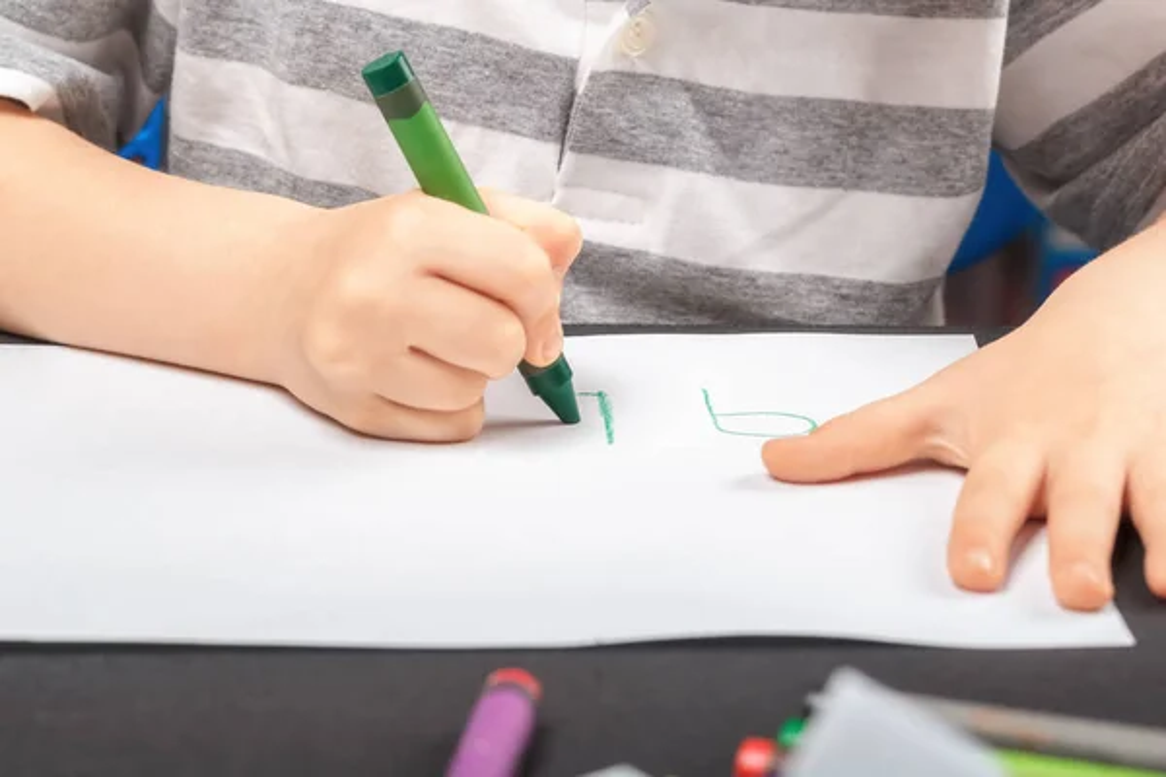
Q1. I'm checking: the green wax crayon located at (451,189) further than 200 mm from the camera? (Y/N)
A1. Y

Q2. Is the separation between the point at (51,226) and the camera under 700 mm? (Y/N)
A2. Y

Q3. The point at (879,300) vs the point at (191,420), which is nearer the lens?
A3. the point at (191,420)

Q4. Please compute the straight-line distance between the point at (191,420) and the green wax crayon located at (451,189).
A4. 84 mm

